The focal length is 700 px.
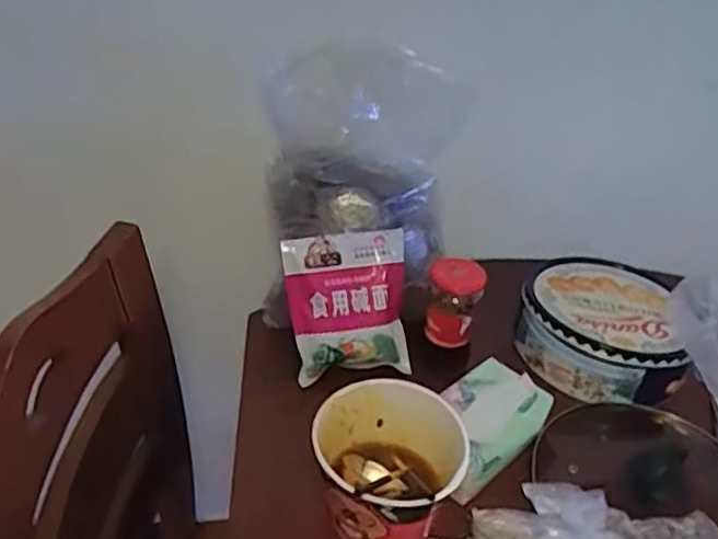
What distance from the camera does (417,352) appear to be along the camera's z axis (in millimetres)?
878

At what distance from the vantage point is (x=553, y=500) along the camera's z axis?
61.4cm

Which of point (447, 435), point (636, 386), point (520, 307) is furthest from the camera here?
point (520, 307)

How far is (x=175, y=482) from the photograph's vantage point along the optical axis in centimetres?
90.5

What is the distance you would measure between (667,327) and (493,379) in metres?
0.264

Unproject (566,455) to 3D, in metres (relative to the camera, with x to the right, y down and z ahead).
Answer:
(0.234, 0.209, 0.788)

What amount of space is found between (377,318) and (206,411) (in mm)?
239

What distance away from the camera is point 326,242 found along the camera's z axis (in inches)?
31.90

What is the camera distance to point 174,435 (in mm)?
869

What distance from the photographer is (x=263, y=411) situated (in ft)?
2.801

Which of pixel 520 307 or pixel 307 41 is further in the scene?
pixel 520 307

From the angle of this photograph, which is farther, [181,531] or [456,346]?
[181,531]

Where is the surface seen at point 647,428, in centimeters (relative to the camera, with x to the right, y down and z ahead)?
(33.9, 18.7, 82.2)

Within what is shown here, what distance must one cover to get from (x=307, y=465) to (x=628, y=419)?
0.394m

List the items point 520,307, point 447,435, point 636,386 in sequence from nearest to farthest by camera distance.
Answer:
1. point 447,435
2. point 636,386
3. point 520,307

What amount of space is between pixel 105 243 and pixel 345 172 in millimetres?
285

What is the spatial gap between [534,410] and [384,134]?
1.337ft

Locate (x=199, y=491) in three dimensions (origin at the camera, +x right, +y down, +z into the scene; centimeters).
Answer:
(-21.2, 29.4, 92.4)

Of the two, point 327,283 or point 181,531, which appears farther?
point 181,531

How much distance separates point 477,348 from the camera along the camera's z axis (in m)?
0.908

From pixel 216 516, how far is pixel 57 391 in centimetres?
39.5

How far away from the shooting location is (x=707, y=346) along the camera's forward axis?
77.7cm

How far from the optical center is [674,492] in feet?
2.319
